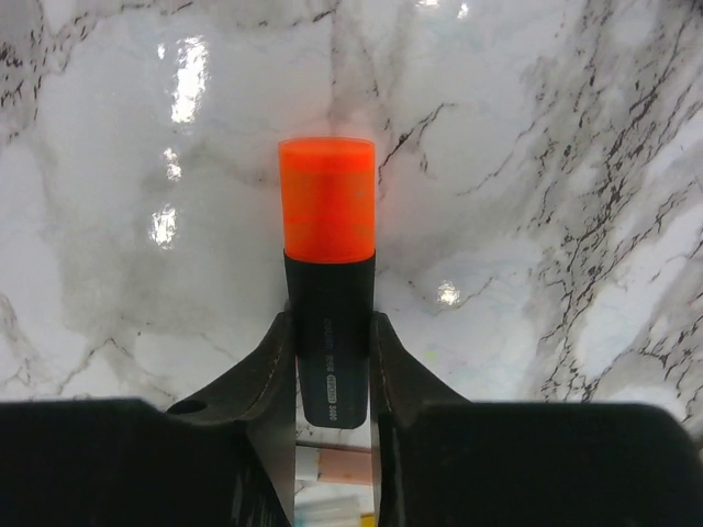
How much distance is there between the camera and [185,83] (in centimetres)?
11.5

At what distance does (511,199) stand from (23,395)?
0.634 feet

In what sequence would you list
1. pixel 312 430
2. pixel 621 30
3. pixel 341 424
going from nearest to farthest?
pixel 621 30, pixel 341 424, pixel 312 430

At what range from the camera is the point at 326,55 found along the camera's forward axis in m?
0.113

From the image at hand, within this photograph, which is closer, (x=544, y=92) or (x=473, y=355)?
(x=544, y=92)

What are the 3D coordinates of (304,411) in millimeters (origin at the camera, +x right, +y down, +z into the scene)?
(-18, 53, 155)

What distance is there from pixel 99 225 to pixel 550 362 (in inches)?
6.55

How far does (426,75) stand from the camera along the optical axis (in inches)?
4.58

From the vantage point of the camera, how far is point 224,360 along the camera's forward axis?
16.0cm

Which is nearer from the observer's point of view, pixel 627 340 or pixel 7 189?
pixel 7 189

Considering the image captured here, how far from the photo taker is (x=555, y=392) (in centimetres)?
17.3

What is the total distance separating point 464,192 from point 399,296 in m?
0.041

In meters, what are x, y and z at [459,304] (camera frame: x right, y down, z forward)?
(0.037, 0.014, 0.151)

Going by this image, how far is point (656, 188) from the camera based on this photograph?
0.133 m

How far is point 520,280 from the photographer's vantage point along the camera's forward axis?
0.148 meters

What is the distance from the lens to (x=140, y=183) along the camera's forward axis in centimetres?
12.8

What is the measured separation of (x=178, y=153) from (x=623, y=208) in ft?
0.452

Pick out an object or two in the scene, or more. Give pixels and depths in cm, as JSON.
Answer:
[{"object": "table", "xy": [527, 220], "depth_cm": 13.7}, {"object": "black highlighter", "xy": [327, 291], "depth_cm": 12.5}]
